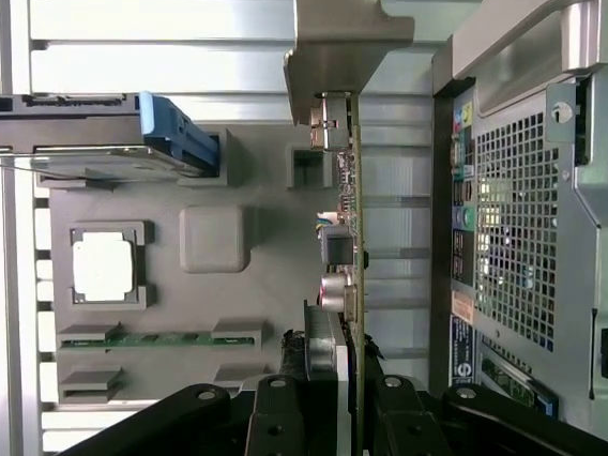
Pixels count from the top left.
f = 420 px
Taking depth into account, pixel <96, 0> and pixel <492, 371> are 39 cm apart.
Between pixel <0, 188> and pixel <517, 58>, the lens is nearest to pixel <517, 58>.
Pixel <492, 371> appears at a camera distance of 28 cm.
